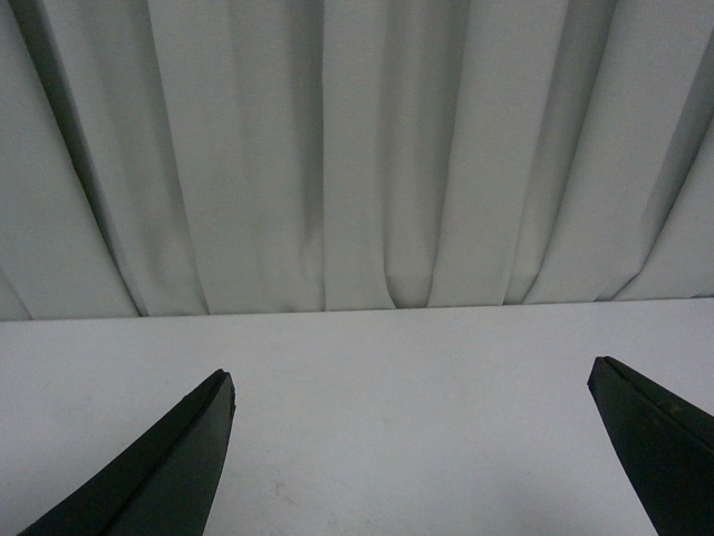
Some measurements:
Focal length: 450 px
point (113, 482) range from camera ... 67mm
distance from point (317, 201) to point (187, 210) ... 130mm
point (180, 316) depth ... 540mm
point (187, 210) depth (from camera) ... 444mm
far object point (71, 270) vs point (129, 413) ... Point (71, 270)
camera-to-point (317, 201) distance ... 462mm
